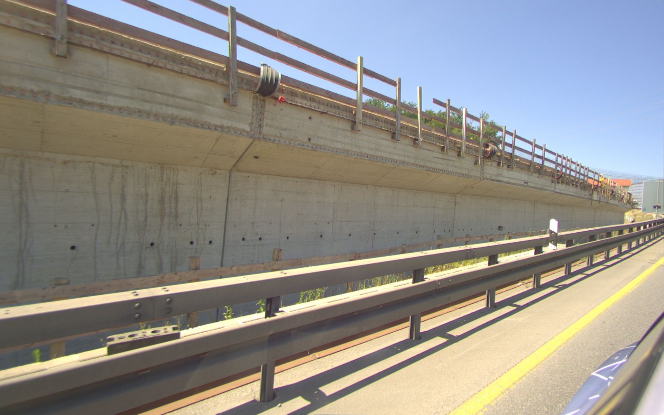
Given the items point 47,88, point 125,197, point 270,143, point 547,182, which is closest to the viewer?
point 47,88

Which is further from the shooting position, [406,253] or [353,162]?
[406,253]

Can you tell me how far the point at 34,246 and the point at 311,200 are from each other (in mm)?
5575

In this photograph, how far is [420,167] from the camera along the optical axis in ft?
34.8

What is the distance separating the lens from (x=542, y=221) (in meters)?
21.8

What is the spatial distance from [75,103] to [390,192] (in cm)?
857

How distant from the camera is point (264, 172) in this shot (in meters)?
8.02

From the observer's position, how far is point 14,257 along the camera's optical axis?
17.3ft

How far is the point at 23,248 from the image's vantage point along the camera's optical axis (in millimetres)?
5313

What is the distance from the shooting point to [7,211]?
5192 millimetres

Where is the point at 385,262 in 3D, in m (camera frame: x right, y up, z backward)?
(1.90, -1.84, -11.19)

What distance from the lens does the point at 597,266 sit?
8.64 metres

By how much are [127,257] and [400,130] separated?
7263 millimetres

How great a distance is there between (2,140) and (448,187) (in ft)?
40.9

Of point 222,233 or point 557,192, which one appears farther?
point 557,192

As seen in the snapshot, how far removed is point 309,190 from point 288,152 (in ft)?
5.42

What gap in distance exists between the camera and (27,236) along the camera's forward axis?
17.5 ft

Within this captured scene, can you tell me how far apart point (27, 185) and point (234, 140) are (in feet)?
10.7

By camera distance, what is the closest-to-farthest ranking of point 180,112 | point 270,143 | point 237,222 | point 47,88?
point 47,88 < point 180,112 < point 270,143 < point 237,222

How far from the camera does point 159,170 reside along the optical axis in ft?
21.5

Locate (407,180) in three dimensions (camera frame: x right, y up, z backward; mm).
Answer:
(2591, 742, -11179)

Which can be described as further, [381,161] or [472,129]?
[472,129]

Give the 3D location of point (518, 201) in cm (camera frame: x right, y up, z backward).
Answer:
(1051, 9, -1884)
